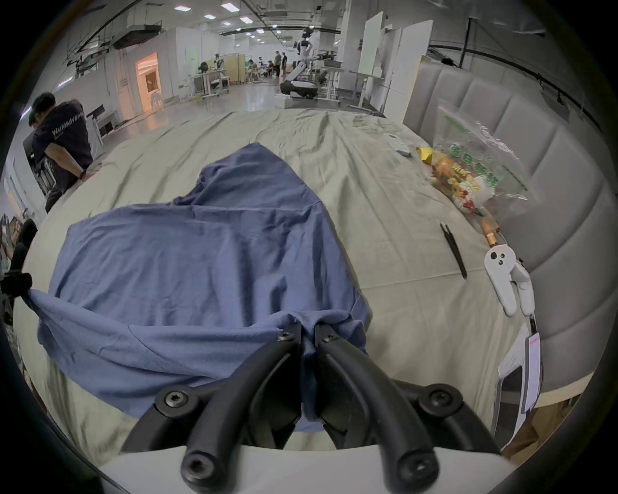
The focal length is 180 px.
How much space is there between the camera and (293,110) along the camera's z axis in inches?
23.78

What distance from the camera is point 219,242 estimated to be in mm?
216

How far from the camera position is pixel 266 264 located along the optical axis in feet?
0.674

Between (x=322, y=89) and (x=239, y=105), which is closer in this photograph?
(x=239, y=105)

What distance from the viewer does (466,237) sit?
265 millimetres

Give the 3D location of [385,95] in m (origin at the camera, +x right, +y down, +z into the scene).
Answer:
(1.267, -2.519, 2.159)

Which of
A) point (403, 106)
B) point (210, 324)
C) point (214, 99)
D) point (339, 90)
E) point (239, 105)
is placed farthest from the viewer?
point (339, 90)

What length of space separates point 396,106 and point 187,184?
2.922 metres

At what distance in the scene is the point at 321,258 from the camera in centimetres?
20.9

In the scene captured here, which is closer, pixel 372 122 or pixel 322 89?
pixel 372 122

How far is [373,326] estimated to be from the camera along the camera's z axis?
173 mm

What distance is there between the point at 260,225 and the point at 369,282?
0.154 m

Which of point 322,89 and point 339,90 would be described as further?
point 339,90

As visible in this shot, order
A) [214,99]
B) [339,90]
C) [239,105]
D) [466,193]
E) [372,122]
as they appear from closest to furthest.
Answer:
[466,193] → [372,122] → [239,105] → [214,99] → [339,90]

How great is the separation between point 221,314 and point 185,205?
17.8cm

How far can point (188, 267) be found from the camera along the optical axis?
0.191 m

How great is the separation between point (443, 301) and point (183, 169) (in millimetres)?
521

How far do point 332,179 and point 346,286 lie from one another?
20.3 centimetres

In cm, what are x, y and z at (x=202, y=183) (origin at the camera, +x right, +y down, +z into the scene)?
(-17.8, -10.6, 26.0)

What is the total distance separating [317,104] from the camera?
2537 millimetres

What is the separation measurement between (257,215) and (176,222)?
0.130 meters

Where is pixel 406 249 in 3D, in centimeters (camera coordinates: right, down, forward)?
(13.7, 0.3, 23.5)

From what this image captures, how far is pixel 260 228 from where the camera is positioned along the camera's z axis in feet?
0.760
